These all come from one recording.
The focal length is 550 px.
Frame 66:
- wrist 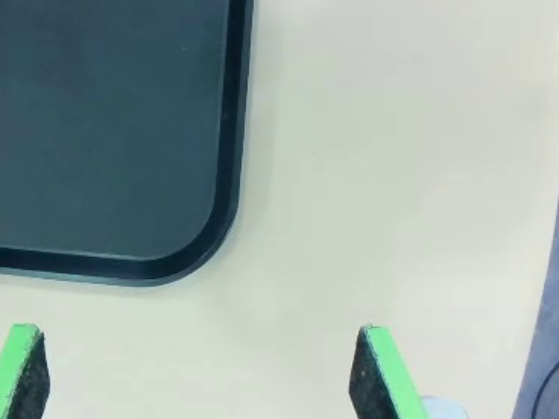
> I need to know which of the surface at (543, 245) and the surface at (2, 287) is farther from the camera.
The surface at (543, 245).
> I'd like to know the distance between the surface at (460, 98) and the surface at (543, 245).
13.0 cm.
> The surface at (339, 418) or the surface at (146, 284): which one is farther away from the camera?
The surface at (339, 418).
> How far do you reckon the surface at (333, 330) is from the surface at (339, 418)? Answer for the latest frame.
7.1 cm.
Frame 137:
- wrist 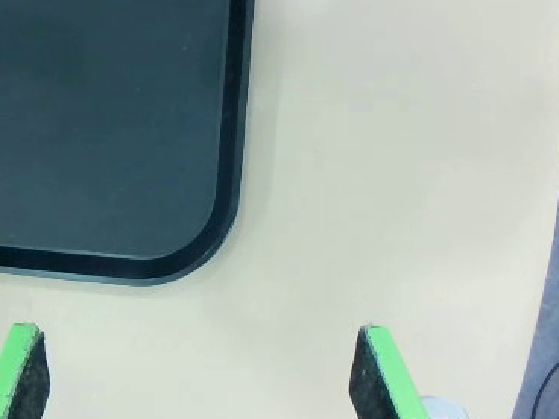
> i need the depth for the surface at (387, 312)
37.0 cm.
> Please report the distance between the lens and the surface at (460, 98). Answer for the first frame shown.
35.5 cm.
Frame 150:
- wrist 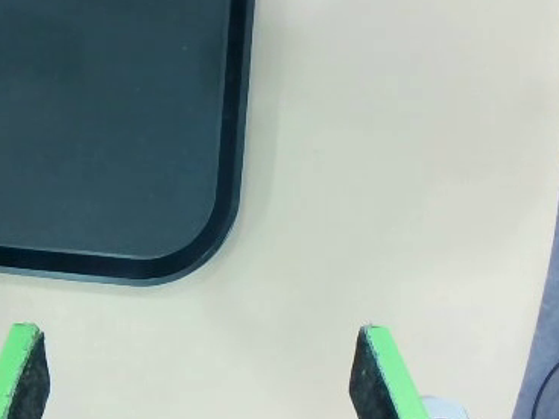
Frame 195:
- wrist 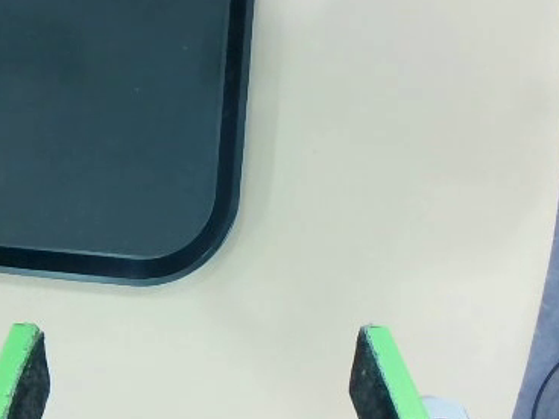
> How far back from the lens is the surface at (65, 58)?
30.9 cm.
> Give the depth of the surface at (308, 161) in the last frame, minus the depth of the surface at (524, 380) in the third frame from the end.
-103.8 cm.
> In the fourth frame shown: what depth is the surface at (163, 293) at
34.4 cm.
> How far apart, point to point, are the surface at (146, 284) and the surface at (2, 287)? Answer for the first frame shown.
10.1 cm.
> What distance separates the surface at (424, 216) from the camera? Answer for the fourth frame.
36.3 cm.
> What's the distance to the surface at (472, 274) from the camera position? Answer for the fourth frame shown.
37.6 cm.
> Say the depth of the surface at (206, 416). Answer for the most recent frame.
36.3 cm.
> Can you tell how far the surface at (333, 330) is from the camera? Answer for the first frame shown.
36.5 cm.
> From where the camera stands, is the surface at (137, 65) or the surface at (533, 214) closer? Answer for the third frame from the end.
The surface at (137, 65).
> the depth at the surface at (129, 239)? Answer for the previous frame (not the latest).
33.2 cm.
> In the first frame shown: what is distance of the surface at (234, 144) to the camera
32.2 cm.
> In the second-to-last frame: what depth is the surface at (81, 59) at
31.1 cm.
